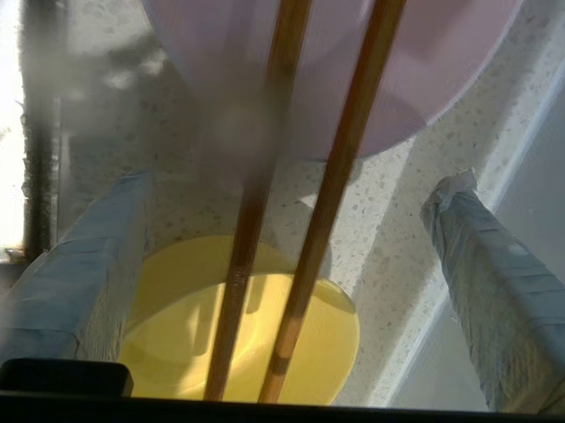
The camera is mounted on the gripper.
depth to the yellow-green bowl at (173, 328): 17.5 centimeters
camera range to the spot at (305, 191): 18.2 centimeters
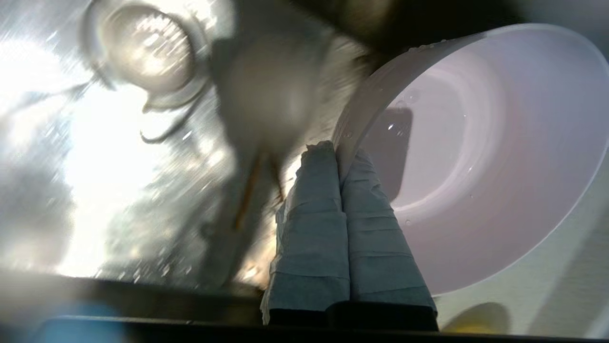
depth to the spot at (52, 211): 32.0 centimeters
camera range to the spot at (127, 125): 32.7 centimeters
